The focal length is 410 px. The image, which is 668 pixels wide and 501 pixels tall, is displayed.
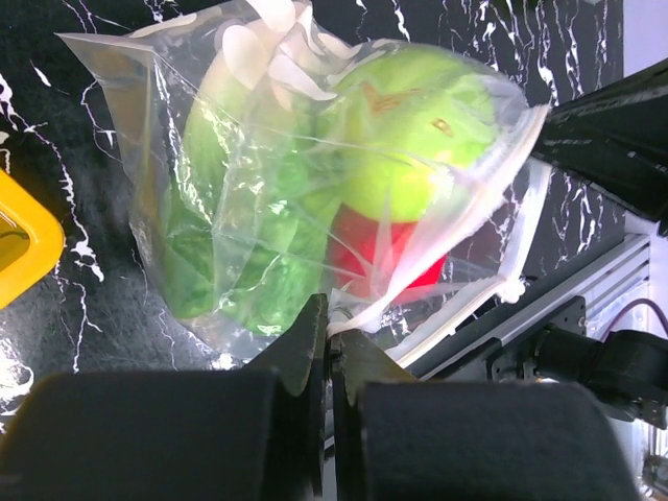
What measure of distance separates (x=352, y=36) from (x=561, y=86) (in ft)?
0.964

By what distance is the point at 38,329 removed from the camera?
232mm

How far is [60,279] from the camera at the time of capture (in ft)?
0.769

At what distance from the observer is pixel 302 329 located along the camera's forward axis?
107mm

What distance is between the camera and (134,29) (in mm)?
236

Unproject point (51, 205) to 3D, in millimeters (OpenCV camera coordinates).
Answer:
(-160, -28, 227)

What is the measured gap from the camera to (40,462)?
1.14 inches

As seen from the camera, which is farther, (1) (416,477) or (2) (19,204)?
(2) (19,204)

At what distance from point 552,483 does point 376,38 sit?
35.3 centimetres

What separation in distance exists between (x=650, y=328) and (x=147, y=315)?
2.629ft

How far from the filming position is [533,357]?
49.6 cm

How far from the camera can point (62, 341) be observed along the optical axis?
0.239 metres

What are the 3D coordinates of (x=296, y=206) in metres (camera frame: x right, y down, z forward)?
(-0.016, -0.019, 0.165)

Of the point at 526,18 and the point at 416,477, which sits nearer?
the point at 416,477

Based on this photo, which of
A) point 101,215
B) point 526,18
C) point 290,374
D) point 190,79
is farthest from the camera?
point 526,18

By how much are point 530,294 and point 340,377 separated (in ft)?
1.592

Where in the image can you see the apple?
(418,125)

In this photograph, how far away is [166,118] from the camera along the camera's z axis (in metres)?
0.192
